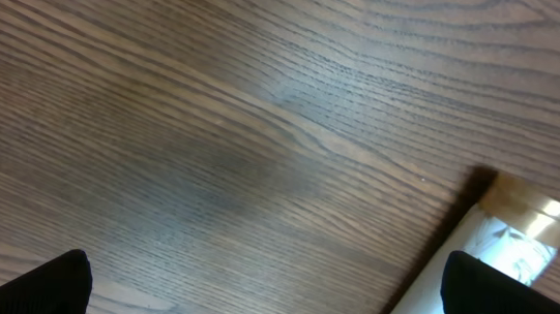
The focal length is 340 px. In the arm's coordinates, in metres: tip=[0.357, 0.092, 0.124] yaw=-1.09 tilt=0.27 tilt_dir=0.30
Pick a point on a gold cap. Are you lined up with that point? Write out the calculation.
Gold cap: pixel (513, 201)
Going straight down, the gripper lands at: (249, 164)
Error right in the picture ~ 0.164 m
Error up in the picture ~ -0.017 m
Picture right, in the arm's axes = (cos(yaw), sin(yaw)) = (cos(-1.09), sin(-1.09)) = (0.462, -0.887)
Picture up, in the arm's axes = (-sin(yaw), cos(yaw)) = (0.887, 0.462)
Move = error right * picture right + error up * picture up = 0.164 * (0.462, -0.887) + (-0.017) * (0.887, 0.462) = (0.061, -0.153) m
New position = tip + move = (0.357, 0.092) + (0.061, -0.153) = (0.418, -0.061) m
Length of the move = sqrt(0.061**2 + (-0.153)**2) = 0.165 m
Lined up (within 0.02 m)? 0.165 >= 0.02, so no
